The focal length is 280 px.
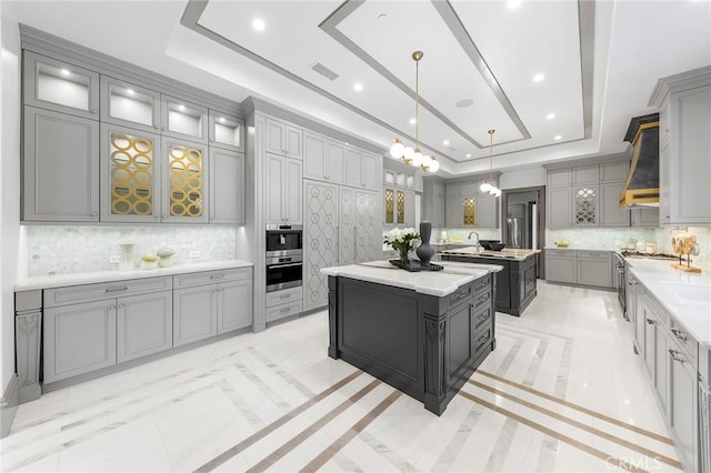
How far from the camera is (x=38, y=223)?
2.43m

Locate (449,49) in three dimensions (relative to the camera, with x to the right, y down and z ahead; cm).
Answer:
(99, -197, 293)

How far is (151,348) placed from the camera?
9.31ft

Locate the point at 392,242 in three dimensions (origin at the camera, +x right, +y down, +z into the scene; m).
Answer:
(0.37, 0.06, 2.79)

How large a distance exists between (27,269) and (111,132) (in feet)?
4.87

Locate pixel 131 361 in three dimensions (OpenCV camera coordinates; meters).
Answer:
(-2.20, 1.23, 2.73)

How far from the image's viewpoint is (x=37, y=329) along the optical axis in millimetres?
2268

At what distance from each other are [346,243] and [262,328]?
1900 mm

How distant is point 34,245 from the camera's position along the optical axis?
8.63ft

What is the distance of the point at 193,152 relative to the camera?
338cm

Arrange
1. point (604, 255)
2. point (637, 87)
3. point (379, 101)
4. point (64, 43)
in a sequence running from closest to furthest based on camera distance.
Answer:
point (64, 43), point (637, 87), point (379, 101), point (604, 255)

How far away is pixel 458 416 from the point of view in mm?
2023

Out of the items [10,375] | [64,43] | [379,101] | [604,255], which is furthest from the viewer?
[604,255]

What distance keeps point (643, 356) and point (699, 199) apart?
166 cm

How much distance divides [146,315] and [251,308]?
1.14 metres

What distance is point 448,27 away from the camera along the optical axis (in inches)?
103

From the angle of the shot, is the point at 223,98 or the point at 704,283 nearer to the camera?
the point at 704,283

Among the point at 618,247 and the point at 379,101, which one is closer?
the point at 379,101

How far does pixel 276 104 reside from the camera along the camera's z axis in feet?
12.2

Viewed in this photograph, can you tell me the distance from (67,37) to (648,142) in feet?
21.5

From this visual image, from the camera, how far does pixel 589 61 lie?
312cm

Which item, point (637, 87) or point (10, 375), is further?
point (637, 87)

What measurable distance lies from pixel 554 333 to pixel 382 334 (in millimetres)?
2567
